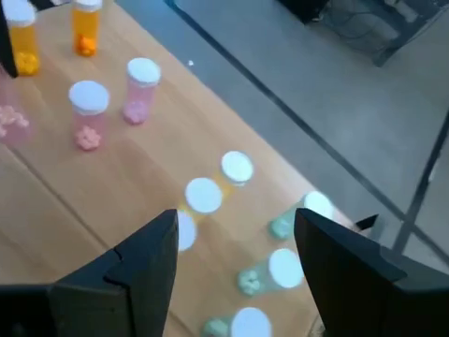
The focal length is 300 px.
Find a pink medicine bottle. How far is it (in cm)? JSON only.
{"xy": [143, 68], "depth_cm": 24.5}
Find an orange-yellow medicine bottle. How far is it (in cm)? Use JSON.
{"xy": [87, 51], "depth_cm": 30.4}
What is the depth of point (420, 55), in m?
3.029
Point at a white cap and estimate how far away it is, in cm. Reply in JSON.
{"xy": [89, 94], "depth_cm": 21.7}
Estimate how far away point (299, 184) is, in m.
0.329
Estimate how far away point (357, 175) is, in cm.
187.5
